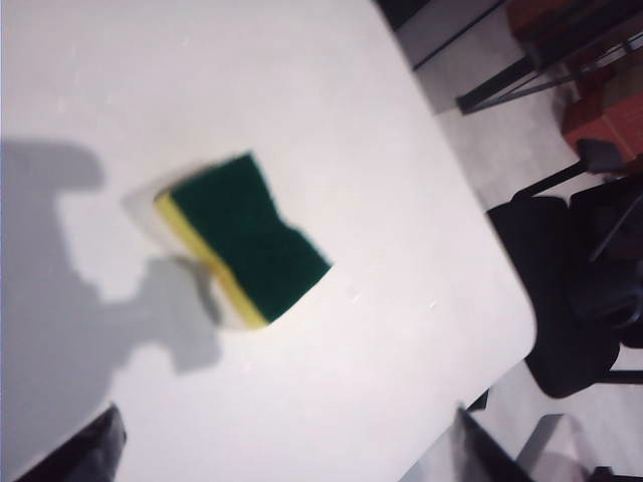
Prompt: Where along the depth axis is the sponge at pixel column 246, row 242, counting from the camera?
Response: Somewhere near 29.5 cm.

Prompt: Let me know the depth of the point at column 109, row 77.
Response: Its depth is about 30.3 cm.

Prompt: How far from the camera would you say the point at column 87, row 308 is?
Response: 25.1 cm, roughly.

Prompt: Quick one: the point at column 23, row 96 nearer the lens than the point at column 459, row 233?
Response: yes

Prompt: Camera-to-point at column 477, row 304 range?
Response: Roughly 47.0 cm from the viewpoint.

Prompt: By what amount is the point at column 323, row 377 deeper than the point at column 27, row 111?
Response: 6.5 cm more distance.

